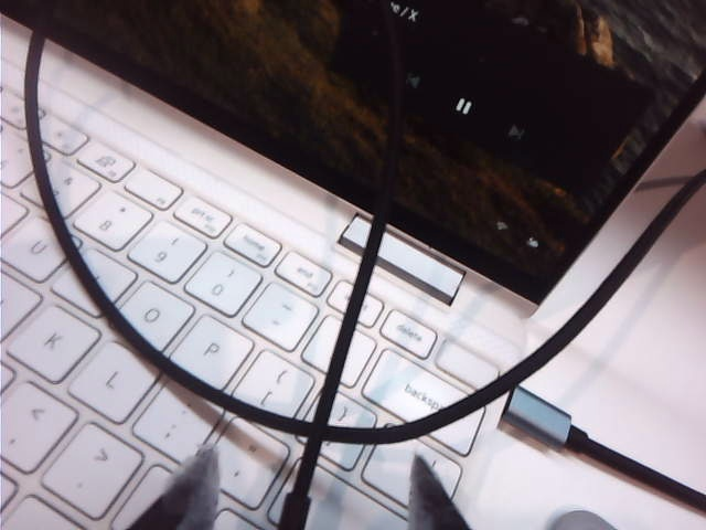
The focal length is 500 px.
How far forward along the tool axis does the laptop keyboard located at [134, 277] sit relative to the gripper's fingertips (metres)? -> 0.053
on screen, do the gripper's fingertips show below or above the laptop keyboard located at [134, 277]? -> below
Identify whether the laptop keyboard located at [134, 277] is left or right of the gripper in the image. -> left
